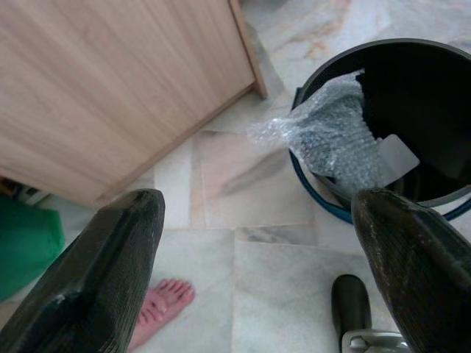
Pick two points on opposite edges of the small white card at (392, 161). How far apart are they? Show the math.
Physical size ≈ 8.8 cm
Endpoints: (379, 143), (402, 175)
Apparent size = √((402 − 379)² + (175 − 143)²) = 39 px
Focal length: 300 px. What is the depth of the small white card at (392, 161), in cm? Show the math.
Depth = focal length × physical size ÷ apparent size = 300 × 8.8 ÷ 39 = 67.7 cm
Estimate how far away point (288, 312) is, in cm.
65.2
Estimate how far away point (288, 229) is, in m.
0.72
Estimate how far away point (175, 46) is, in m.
0.59
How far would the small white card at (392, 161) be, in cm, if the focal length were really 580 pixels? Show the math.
Depth = focal length × physical size ÷ apparent size = 580 × 8.8 ÷ 39 = 130.9 cm
